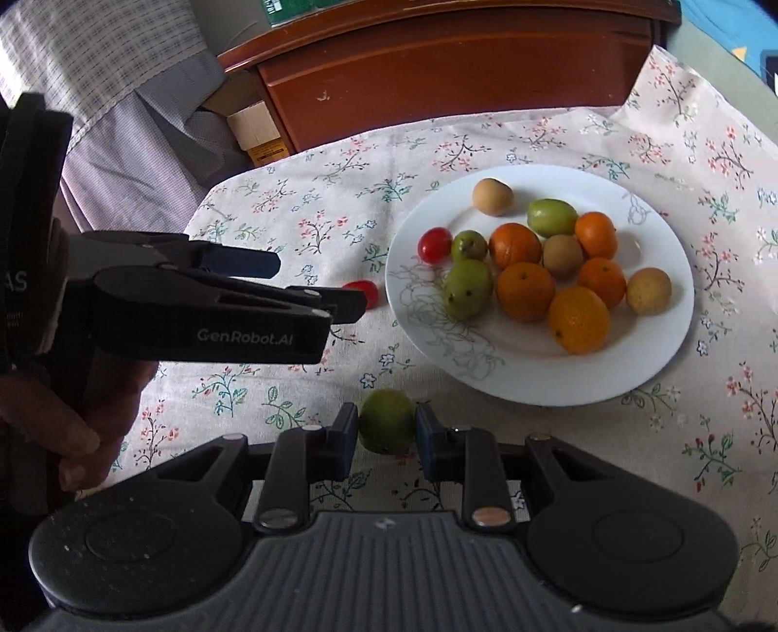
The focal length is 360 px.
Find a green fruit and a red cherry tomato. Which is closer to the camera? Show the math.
Green fruit: at (387, 413), depth ≈ 13.9 cm
Red cherry tomato: at (433, 249), depth ≈ 22.5 cm
Compare the depths: 13.9 < 22.5
Closer to the camera: green fruit
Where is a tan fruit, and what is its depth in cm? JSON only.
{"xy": [649, 288], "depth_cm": 15.7}
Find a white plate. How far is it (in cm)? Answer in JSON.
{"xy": [506, 359], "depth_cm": 18.2}
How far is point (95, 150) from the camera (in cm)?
40.2
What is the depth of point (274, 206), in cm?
36.1
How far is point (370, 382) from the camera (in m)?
0.206
